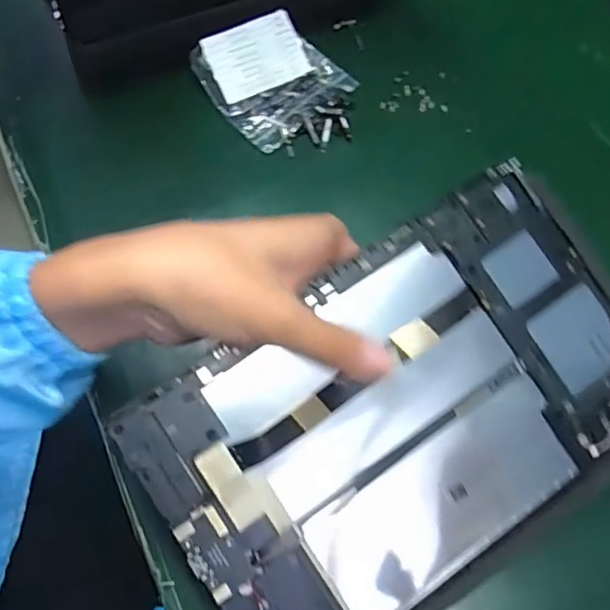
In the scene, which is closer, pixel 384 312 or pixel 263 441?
pixel 263 441

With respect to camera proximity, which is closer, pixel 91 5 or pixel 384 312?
pixel 384 312

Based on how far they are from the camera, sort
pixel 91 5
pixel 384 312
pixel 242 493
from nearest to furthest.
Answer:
pixel 242 493 < pixel 384 312 < pixel 91 5

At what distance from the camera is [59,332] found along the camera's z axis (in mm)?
254

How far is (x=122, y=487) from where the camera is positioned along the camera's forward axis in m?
0.318

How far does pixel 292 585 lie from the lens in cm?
25.9

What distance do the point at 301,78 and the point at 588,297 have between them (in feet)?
0.845

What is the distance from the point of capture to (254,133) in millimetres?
417

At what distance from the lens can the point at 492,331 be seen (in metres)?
0.291

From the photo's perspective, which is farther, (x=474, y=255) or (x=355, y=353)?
(x=474, y=255)

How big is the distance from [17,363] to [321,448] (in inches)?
5.59

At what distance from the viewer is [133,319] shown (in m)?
0.253

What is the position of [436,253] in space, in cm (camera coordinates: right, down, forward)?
(6.5, -2.6, 29.3)

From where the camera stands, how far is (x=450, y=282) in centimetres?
29.2

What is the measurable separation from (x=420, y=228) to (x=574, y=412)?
0.117 metres

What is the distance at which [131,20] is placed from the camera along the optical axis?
0.396 m

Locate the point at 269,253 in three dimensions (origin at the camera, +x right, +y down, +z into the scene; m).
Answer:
(-0.016, -0.023, 0.257)

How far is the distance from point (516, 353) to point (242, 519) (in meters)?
0.154

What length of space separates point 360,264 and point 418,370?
0.191 ft

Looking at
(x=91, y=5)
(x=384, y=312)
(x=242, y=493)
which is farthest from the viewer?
(x=91, y=5)

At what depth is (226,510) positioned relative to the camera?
259 mm

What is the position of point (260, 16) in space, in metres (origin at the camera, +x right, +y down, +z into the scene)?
(-0.033, -0.215, 0.423)
